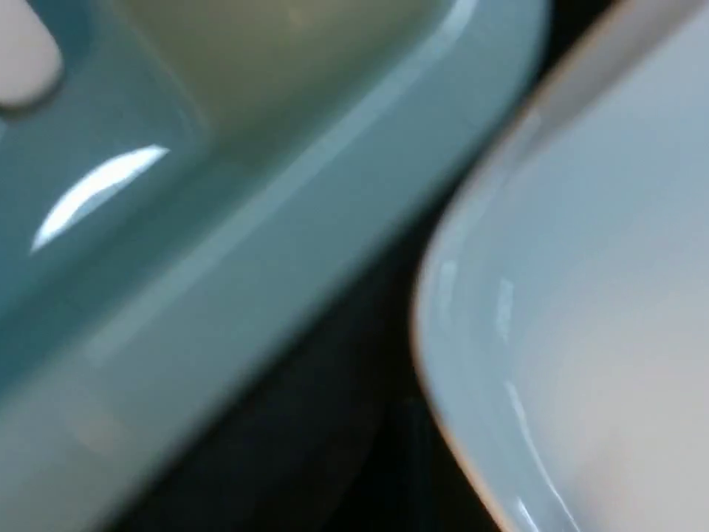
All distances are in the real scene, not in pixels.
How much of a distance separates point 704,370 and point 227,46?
14.8cm

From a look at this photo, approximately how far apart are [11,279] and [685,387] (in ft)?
0.550

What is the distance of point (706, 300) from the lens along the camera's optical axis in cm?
18.2

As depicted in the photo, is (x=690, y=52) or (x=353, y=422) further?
(x=690, y=52)

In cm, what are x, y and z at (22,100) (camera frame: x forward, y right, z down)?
(15.0, -7.4, -3.7)

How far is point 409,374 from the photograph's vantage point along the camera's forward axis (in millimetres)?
156

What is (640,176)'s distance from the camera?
0.590 ft

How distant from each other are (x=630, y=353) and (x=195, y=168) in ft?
0.390

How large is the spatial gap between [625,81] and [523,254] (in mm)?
58

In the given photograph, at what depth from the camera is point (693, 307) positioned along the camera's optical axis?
0.180 m

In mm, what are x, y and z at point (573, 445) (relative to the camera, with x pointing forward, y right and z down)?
(166, 54, 45)

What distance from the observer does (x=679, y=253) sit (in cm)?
18.1

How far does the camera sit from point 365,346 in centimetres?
15.4

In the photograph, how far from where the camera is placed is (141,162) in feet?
0.515

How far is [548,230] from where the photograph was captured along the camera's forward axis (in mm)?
170

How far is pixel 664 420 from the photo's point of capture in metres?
0.174

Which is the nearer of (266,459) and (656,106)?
(266,459)

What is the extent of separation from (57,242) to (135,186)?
2.1cm

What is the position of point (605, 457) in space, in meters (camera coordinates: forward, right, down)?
(0.168, 0.063, 0.048)

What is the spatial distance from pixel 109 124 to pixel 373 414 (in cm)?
9.1
